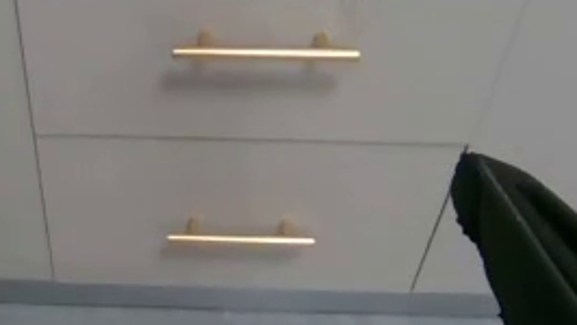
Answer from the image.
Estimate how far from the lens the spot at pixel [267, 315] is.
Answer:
Roughly 0.790 m
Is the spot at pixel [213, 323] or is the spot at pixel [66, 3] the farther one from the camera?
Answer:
The spot at pixel [213, 323]
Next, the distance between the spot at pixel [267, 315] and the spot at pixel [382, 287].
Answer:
Roughly 0.139 m
